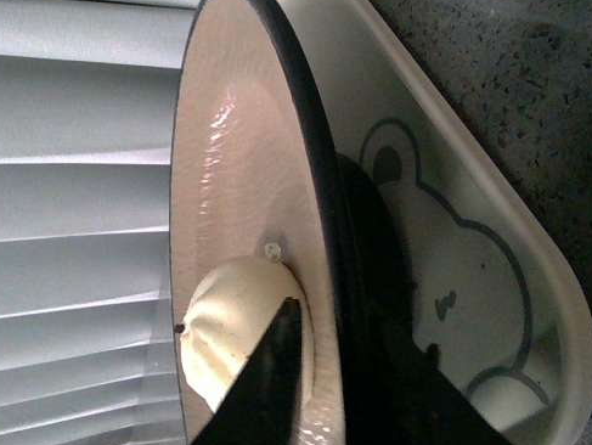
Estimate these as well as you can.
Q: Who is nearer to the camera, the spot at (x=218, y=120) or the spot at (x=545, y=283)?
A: The spot at (x=545, y=283)
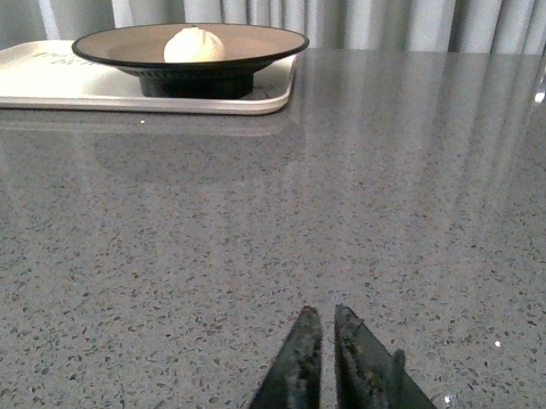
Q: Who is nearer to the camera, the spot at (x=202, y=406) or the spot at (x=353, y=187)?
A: The spot at (x=202, y=406)
